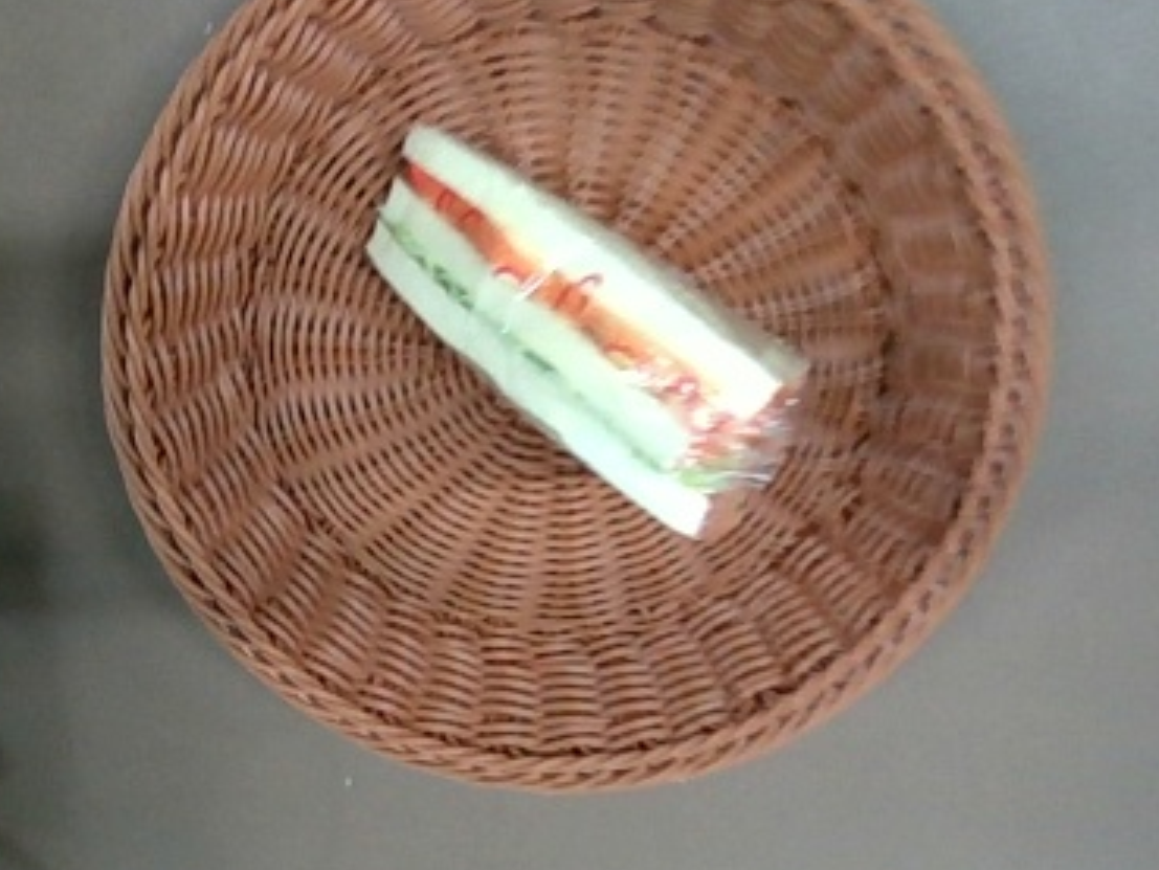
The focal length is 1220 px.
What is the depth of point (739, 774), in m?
0.488
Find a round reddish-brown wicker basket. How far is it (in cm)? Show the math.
Location: (676, 51)
Edges: (105, 329), (1047, 329)
Apparent size = 1047 − 105 = 942 px
Actual size ≈ 29.0 cm
Distance from the camera = focal length × actual size / apparent size = 1220 × 29.0 / 942 = 37.6 cm
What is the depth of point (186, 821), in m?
0.508
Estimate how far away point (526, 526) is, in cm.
44.3
